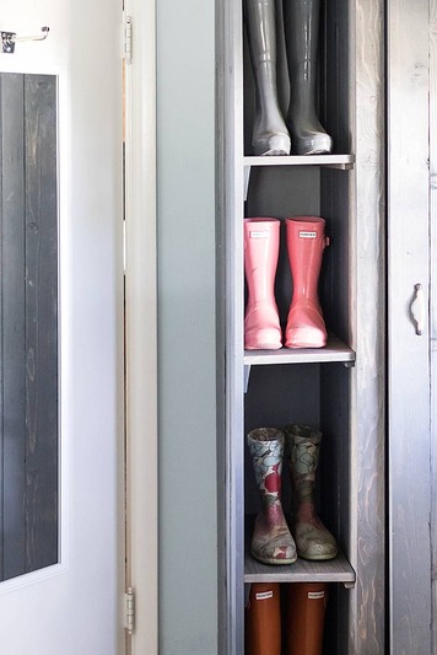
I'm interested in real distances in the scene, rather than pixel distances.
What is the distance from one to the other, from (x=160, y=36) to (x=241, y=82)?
0.47 metres

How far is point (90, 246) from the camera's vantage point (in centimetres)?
271

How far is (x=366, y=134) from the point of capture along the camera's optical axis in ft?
7.85

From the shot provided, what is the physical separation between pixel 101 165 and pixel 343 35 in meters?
0.70

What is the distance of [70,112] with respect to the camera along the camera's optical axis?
2.61 meters

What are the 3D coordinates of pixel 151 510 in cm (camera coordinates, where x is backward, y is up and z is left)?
(-288, -48, 18)

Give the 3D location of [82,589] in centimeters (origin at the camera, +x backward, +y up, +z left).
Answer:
(-283, -67, 35)

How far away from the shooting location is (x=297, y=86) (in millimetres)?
2503

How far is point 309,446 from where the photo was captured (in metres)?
2.70

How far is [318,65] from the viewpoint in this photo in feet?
8.53

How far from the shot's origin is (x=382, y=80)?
2.38m

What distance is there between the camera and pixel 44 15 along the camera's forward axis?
2.51 meters

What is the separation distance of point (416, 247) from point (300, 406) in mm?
629

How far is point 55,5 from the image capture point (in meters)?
2.53

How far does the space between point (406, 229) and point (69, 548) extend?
1.18 metres

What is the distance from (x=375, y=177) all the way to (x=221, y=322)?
1.77ft

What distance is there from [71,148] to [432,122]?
891 mm

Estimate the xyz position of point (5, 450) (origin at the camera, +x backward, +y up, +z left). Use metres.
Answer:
(-2.63, -0.30, 0.52)

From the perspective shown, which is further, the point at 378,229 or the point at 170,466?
the point at 170,466
